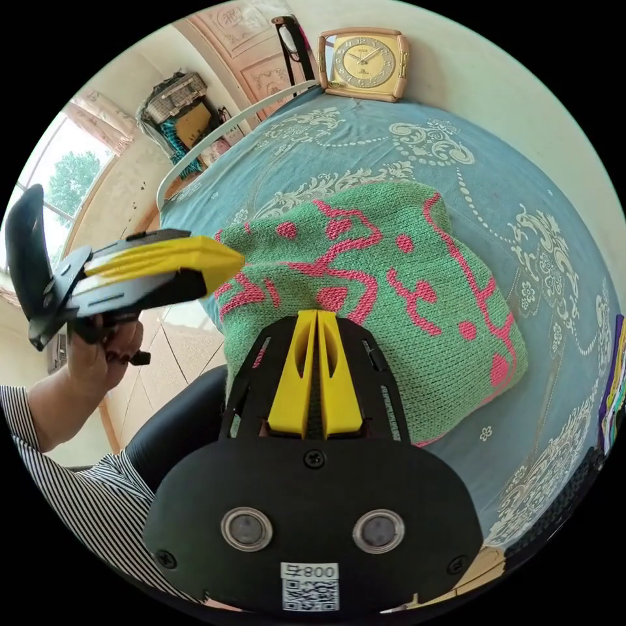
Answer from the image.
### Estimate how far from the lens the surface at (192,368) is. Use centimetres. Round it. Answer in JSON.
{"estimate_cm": 93}

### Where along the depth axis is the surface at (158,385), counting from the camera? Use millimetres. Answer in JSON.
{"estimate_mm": 994}

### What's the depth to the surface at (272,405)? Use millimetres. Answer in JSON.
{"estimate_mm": 65}

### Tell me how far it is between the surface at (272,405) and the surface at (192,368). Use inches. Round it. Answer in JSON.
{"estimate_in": 45}

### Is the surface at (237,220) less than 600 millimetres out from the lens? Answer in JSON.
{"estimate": true}

